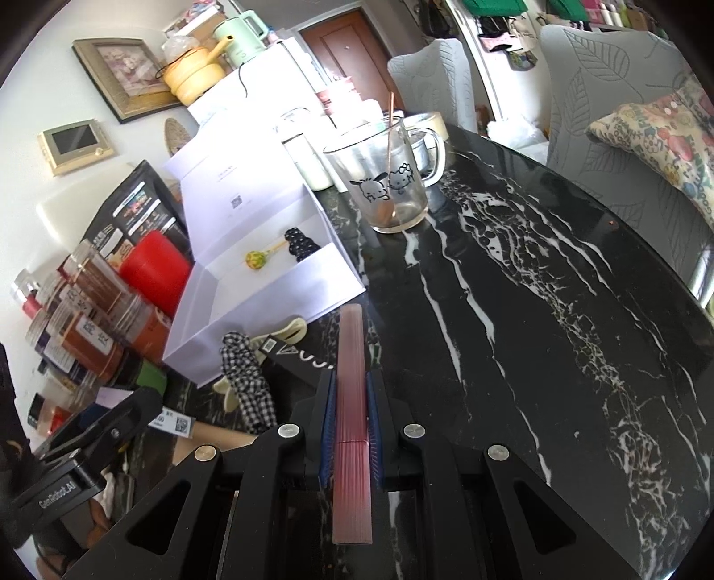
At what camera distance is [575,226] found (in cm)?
17.7

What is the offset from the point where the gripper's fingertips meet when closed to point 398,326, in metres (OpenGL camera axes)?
(0.035, 0.020, -0.079)

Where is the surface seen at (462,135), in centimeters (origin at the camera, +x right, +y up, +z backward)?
(20.3, 30.6, -40.1)

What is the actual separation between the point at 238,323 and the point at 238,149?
1.236 ft

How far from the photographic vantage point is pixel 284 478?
6.2cm

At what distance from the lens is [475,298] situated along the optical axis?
0.623 feet

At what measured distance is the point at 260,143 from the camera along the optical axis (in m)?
0.414

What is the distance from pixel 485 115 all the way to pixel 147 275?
87.85 inches

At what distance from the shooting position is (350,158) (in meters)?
0.221

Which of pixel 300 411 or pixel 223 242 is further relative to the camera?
pixel 223 242

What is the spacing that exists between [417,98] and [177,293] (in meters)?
0.828

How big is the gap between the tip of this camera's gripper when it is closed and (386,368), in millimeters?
65

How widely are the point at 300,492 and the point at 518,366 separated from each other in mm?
163

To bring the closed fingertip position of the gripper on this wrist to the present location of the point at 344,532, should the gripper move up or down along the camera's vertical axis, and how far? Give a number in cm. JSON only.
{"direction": "down", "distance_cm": 3.3}

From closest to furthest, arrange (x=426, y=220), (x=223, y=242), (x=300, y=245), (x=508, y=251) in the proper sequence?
(x=508, y=251) < (x=426, y=220) < (x=300, y=245) < (x=223, y=242)

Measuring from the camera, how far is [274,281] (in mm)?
223

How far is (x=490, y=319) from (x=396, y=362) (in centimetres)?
7.3

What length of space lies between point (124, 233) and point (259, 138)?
31.2 centimetres

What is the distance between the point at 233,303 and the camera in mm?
355

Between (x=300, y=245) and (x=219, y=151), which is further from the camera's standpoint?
(x=219, y=151)

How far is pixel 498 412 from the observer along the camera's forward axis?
0.435 ft

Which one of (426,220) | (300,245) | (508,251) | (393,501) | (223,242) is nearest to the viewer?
(393,501)

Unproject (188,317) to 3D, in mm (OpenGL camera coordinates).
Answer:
(-216, -17, -320)

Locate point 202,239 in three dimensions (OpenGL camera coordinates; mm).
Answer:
(-251, 109, -407)

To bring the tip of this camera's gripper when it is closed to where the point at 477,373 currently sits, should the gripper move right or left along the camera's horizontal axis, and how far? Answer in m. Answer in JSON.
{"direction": "right", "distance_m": 0.077}

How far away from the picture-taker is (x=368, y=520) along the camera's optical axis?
0.217 ft

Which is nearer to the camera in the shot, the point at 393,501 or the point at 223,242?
the point at 393,501
